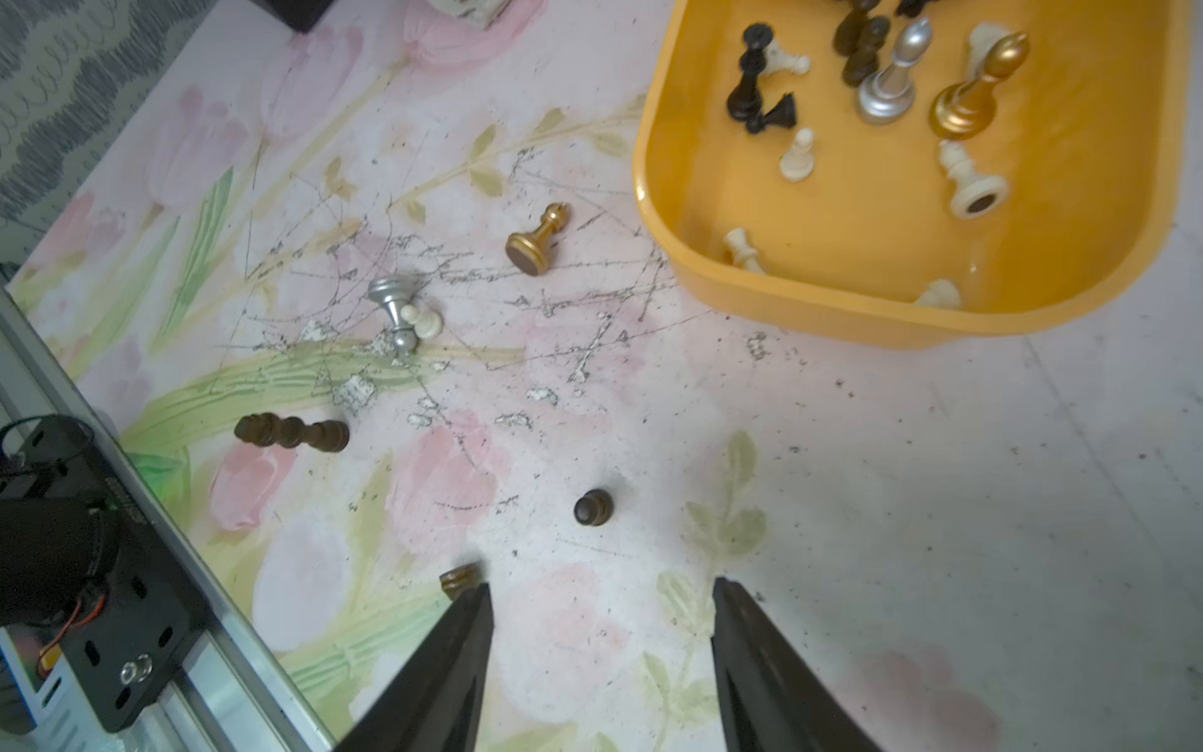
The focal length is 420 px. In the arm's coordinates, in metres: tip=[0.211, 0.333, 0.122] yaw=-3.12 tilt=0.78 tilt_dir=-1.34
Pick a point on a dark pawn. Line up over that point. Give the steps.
Dark pawn: pixel (592, 508)
Spot straight below the gripper: (643, 555)
Gap right in the picture ≈ -0.019 m
Gap up in the picture ≈ 0.019 m
Picture right, in the arm's axes = (cos(yaw), sin(yaw)) = (cos(-3.12), sin(-3.12)) = (-1.000, -0.022)
Picture up, in the arm's axes = (-sin(yaw), cos(yaw)) = (0.022, -1.000)
Move = gap right × picture right + gap up × picture up = -0.019 × (-1.000, -0.022) + 0.019 × (0.022, -1.000) = (0.019, -0.019) m
Target = tip + move = (0.211, 0.333) + (0.019, -0.019) = (0.230, 0.314) m
Length of the move = √(0.019² + (-0.019)²) = 0.027 m
Lined up before moving (within 0.02 m)? 0.027 ≥ 0.02, so no
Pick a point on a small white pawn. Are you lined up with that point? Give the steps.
Small white pawn: pixel (422, 320)
Spot straight below the gripper: (643, 555)
Gap right in the picture ≈ -0.121 m
Gap up in the picture ≈ 0.114 m
Picture right, in the arm's axes = (cos(yaw), sin(yaw)) = (cos(-3.12), sin(-3.12)) = (-1.000, -0.022)
Picture up, in the arm's axes = (-sin(yaw), cos(yaw)) = (0.022, -1.000)
Move = gap right × picture right + gap up × picture up = -0.121 × (-1.000, -0.022) + 0.114 × (0.022, -1.000) = (0.124, -0.111) m
Target = tip + move = (0.211, 0.333) + (0.124, -0.111) = (0.335, 0.222) m
Length of the move = √(0.124² + (-0.111)²) = 0.166 m
Lined up (within 0.02 m)? 0.166 ≥ 0.02, so no
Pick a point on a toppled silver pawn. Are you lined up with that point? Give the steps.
Toppled silver pawn: pixel (389, 306)
Spot straight below the gripper: (643, 555)
Gap right in the picture ≈ -0.138 m
Gap up in the picture ≈ 0.121 m
Picture right, in the arm's axes = (cos(yaw), sin(yaw)) = (cos(-3.12), sin(-3.12)) = (-1.000, -0.022)
Picture up, in the arm's axes = (-sin(yaw), cos(yaw)) = (0.022, -1.000)
Move = gap right × picture right + gap up × picture up = -0.138 × (-1.000, -0.022) + 0.121 × (0.022, -1.000) = (0.141, -0.118) m
Target = tip + move = (0.211, 0.333) + (0.141, -0.118) = (0.352, 0.215) m
Length of the move = √(0.141² + (-0.118)²) = 0.184 m
Lined up (within 0.02 m)? 0.184 ≥ 0.02, so no
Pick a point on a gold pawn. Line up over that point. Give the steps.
Gold pawn: pixel (538, 240)
Spot straight below the gripper: (643, 555)
Gap right in the picture ≈ -0.051 m
Gap up in the picture ≈ 0.148 m
Picture right, in the arm's axes = (cos(yaw), sin(yaw)) = (cos(-3.12), sin(-3.12)) = (-1.000, -0.022)
Picture up, in the arm's axes = (-sin(yaw), cos(yaw)) = (0.022, -1.000)
Move = gap right × picture right + gap up × picture up = -0.051 × (-1.000, -0.022) + 0.148 × (0.022, -1.000) = (0.054, -0.147) m
Target = tip + move = (0.211, 0.333) + (0.054, -0.147) = (0.265, 0.186) m
Length of the move = √(0.054² + (-0.147)²) = 0.157 m
Lined up before moving (within 0.02 m)? 0.157 ≥ 0.02, so no
